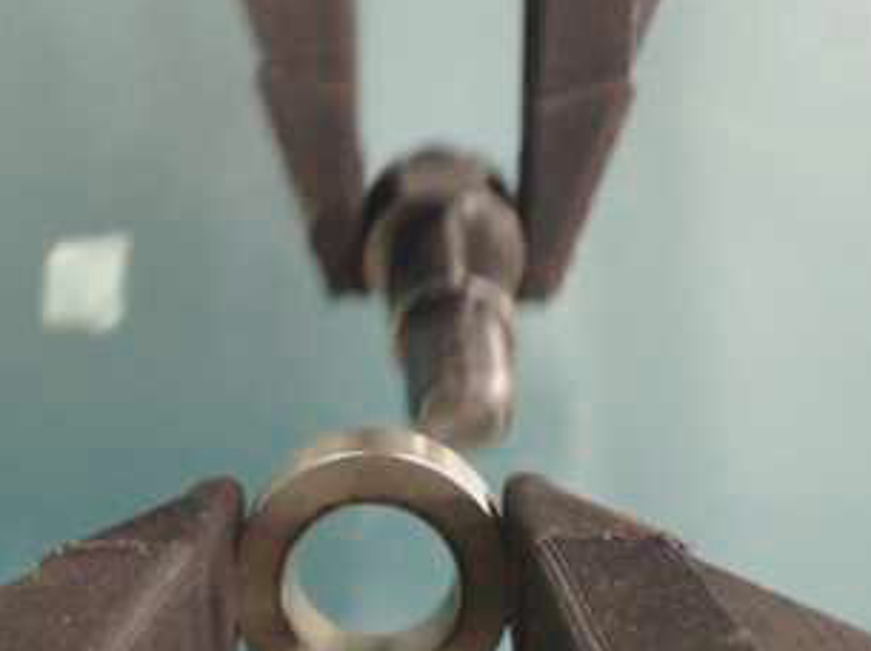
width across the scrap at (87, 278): 1.4 cm.
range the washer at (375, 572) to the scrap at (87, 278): 6.8 cm.
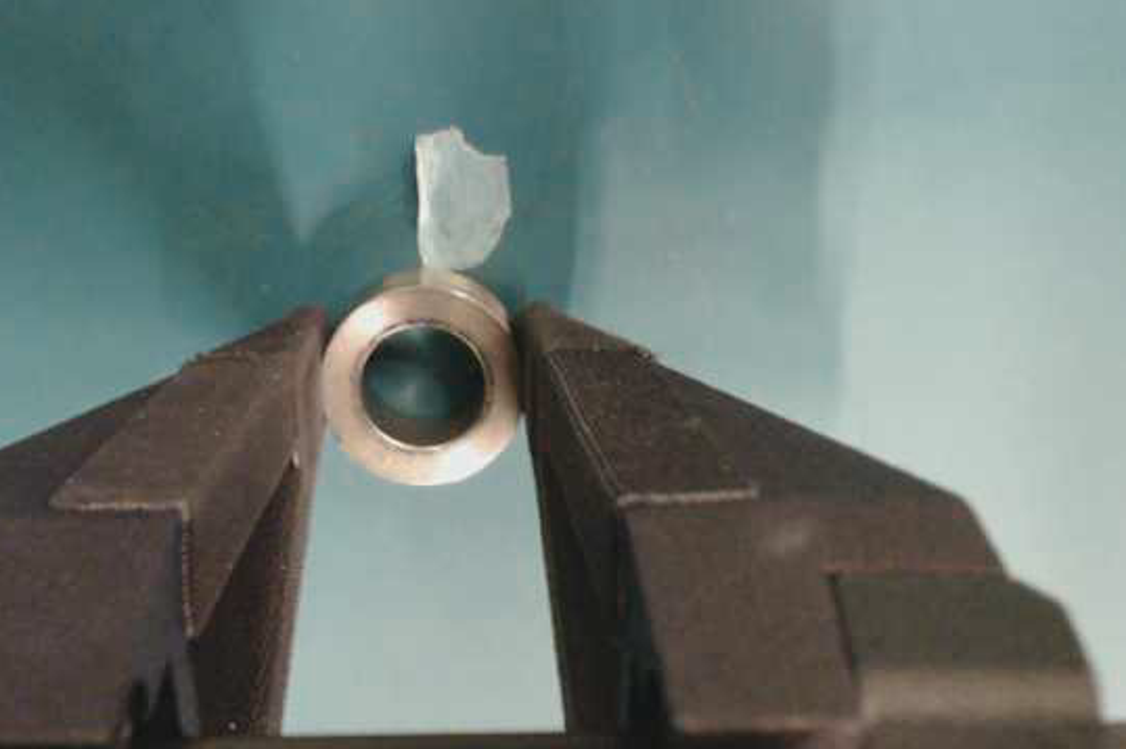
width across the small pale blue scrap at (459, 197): 1.2 cm.
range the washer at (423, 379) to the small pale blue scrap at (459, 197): 2.7 cm.
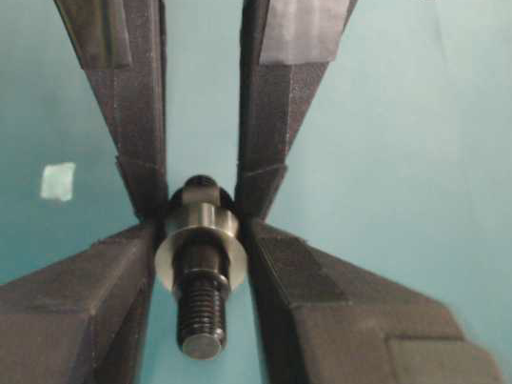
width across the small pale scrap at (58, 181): 1.3 cm.
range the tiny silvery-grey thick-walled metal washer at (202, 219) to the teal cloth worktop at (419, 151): 16.2 cm.
